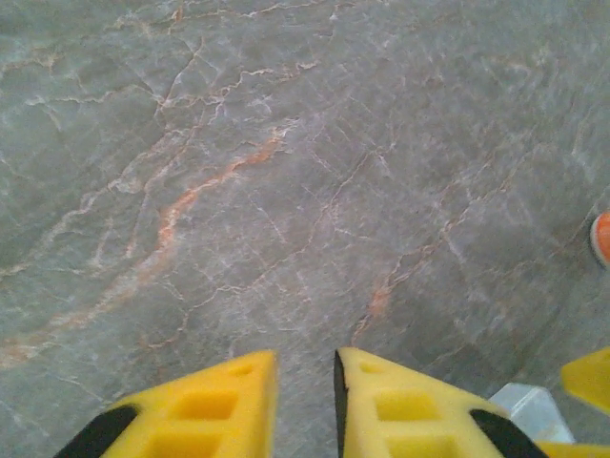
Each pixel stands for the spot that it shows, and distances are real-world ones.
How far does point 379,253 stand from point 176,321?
0.363 feet

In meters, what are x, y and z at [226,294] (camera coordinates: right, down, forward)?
(-0.035, 0.030, 0.176)

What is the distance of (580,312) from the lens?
0.246 m

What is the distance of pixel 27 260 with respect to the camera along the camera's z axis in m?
0.153

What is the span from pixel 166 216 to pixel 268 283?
5.8 centimetres

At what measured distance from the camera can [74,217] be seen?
0.163 meters

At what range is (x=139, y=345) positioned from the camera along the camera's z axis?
160 millimetres

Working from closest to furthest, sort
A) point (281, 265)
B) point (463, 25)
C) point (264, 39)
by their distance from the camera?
point (281, 265) → point (264, 39) → point (463, 25)

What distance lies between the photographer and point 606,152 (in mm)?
294

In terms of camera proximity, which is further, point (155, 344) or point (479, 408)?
point (155, 344)

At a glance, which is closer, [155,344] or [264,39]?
[155,344]

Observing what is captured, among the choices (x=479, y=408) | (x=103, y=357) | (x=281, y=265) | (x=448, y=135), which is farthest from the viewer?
(x=448, y=135)

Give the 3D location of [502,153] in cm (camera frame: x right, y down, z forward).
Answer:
(13.9, -5.3, 25.6)

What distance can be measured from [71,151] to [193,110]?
0.195 feet

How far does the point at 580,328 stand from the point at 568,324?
0.011 m

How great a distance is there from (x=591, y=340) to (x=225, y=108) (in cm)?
27.2

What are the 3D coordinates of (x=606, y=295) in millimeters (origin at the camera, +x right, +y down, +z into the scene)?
(212, 45, 257)

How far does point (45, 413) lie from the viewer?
14.4 centimetres

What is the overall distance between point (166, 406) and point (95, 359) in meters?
0.110

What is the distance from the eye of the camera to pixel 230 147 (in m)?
0.193

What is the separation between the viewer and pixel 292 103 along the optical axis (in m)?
0.211

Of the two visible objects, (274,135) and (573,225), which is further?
(573,225)

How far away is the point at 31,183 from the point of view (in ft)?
0.526
